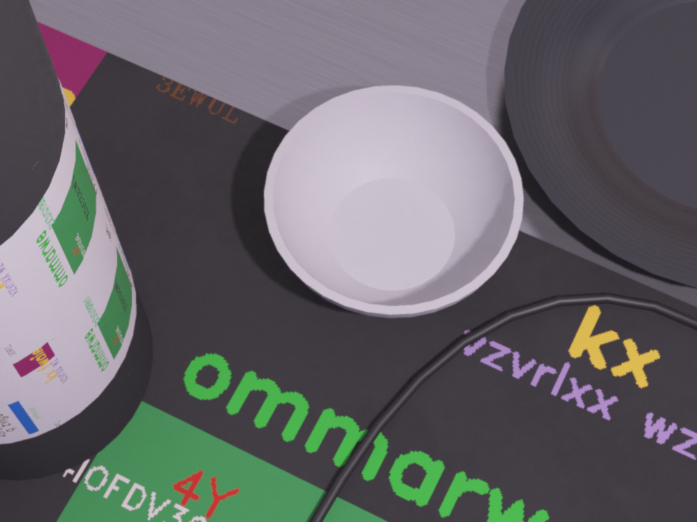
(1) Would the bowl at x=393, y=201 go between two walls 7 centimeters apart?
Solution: no
